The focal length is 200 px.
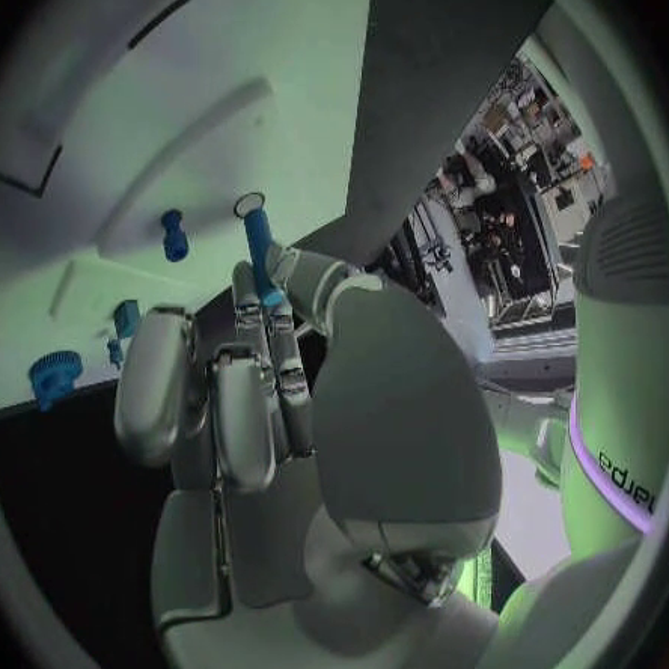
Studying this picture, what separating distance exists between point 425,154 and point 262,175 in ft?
0.611

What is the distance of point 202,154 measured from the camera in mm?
67

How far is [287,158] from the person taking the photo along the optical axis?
0.349 feet

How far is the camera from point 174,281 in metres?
0.135

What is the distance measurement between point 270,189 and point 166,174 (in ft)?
0.234

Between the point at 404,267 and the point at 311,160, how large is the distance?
0.500 metres

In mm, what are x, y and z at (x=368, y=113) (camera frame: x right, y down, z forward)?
(24, -117, 104)

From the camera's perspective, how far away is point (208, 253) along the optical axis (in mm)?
138

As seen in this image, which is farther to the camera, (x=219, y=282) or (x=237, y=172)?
(x=219, y=282)

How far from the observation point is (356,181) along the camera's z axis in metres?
0.176

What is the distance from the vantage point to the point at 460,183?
77.51 inches

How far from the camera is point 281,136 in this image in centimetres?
8.9

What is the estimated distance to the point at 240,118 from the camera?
6.5cm

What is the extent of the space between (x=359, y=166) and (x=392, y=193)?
0.106 metres

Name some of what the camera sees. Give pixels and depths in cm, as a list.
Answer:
- blue peg (255, 246): 11.9 cm

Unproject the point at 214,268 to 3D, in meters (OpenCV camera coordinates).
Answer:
(-0.110, -0.049, 0.164)

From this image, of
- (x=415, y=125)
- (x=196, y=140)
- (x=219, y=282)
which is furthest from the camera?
(x=219, y=282)

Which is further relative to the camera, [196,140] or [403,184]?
[403,184]
